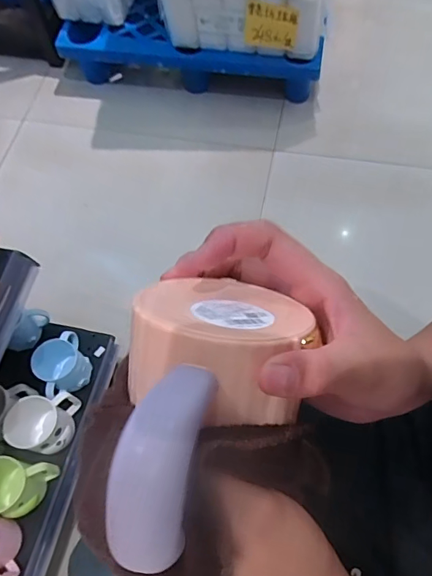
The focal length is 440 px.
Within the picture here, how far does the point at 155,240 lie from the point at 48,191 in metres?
0.364

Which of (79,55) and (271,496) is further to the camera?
(79,55)

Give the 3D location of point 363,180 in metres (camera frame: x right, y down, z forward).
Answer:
(0.496, -0.331, 1.429)

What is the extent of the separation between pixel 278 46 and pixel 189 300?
1382 mm

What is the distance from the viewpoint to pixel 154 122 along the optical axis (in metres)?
1.559

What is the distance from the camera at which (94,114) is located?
1.568 metres

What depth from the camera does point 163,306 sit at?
0.197m

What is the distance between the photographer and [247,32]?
138.4cm

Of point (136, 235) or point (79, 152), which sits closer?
point (79, 152)

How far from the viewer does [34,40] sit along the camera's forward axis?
171.1cm

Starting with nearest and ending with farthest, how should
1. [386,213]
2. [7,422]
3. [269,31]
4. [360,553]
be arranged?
[360,553] → [7,422] → [269,31] → [386,213]

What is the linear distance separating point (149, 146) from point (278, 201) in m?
0.450

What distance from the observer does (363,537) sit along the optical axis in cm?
32.1

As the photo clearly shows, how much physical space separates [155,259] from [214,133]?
0.488 m

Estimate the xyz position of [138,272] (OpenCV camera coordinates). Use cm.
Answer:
(-26.3, -3.2, 170.9)

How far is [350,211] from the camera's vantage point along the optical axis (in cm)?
152.7

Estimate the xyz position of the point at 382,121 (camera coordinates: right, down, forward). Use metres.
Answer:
(0.563, -0.525, 1.469)

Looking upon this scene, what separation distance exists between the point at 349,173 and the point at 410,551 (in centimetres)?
128.5

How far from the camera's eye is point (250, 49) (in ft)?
4.705

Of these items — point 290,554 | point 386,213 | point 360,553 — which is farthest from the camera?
point 386,213

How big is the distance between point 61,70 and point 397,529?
5.736 ft

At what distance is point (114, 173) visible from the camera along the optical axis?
1.532 m

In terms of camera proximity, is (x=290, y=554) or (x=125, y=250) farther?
(x=125, y=250)
